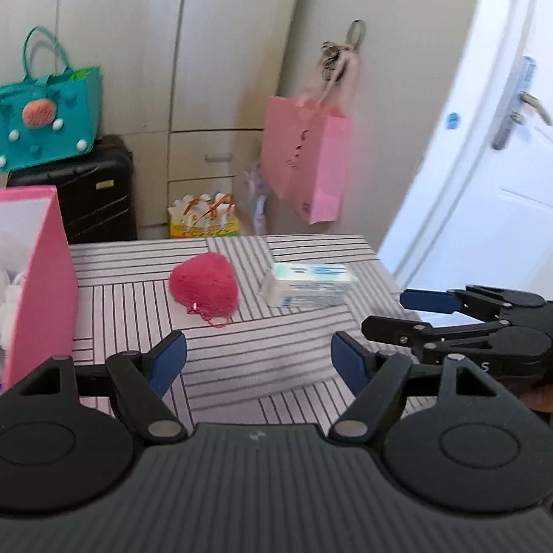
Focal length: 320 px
To spot the teal felt bag near column 32, row 121 near the beginning of an edge-to-edge sweep of the photo, should the sweep begin at the left or right edge? Answer: left
If the image were flipped top to bottom before planning, on which side, left or right, would the pink box near column 13, row 223 appear? Answer: left
